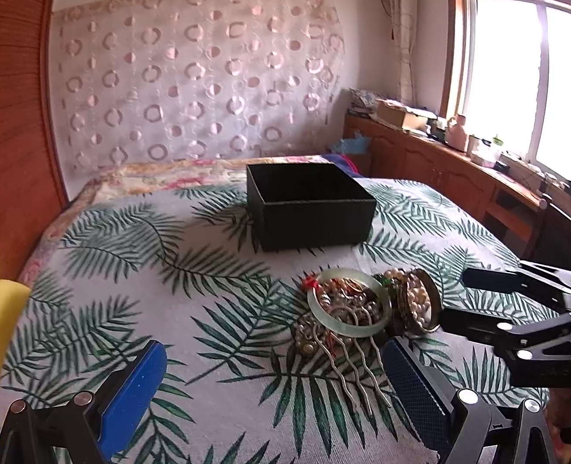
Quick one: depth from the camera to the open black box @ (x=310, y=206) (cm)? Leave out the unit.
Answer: 26.2
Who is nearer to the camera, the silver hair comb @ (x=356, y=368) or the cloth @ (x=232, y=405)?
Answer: cloth
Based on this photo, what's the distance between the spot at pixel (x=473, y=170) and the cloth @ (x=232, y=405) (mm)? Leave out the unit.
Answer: 1492
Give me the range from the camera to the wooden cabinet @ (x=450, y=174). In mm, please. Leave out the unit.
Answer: 1292
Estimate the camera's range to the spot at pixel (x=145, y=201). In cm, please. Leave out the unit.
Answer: 37.3
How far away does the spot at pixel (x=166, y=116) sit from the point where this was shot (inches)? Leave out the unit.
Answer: 69.2
